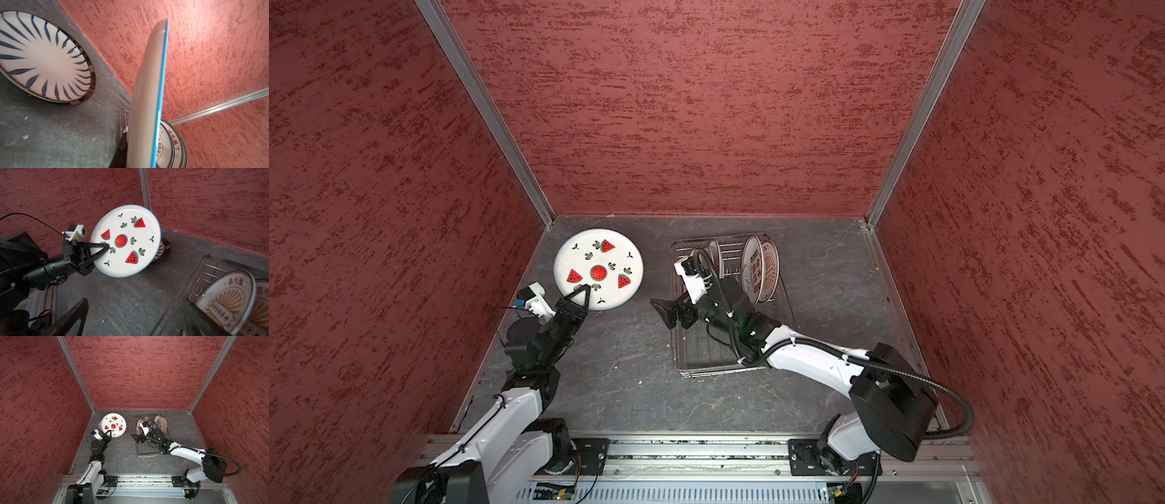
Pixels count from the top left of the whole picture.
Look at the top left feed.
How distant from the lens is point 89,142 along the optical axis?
0.255 meters

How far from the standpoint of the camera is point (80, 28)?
0.437 meters

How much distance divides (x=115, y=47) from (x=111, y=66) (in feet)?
0.352

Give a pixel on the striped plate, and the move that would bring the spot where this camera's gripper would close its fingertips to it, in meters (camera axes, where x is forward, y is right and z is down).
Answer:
[43, 58], offset (0.122, -0.205, -0.105)

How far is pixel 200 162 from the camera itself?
2.259ft

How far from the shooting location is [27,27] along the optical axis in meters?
0.202

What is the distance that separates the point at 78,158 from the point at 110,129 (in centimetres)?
13.6

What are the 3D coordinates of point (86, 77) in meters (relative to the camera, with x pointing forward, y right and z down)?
(0.307, -0.151, -0.017)

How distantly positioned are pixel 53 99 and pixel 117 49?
0.382 metres

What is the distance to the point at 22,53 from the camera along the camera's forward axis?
184 millimetres

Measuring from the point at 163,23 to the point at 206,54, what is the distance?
58.2cm

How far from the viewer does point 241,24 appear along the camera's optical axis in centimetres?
43.9

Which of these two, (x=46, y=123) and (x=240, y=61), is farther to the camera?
(x=240, y=61)

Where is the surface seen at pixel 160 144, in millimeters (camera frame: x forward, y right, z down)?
(321, 93, 194)

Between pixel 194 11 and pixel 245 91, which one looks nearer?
pixel 194 11

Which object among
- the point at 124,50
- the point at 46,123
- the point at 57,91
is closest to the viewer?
the point at 46,123

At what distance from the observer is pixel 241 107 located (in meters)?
0.764

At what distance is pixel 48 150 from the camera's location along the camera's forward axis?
0.176m
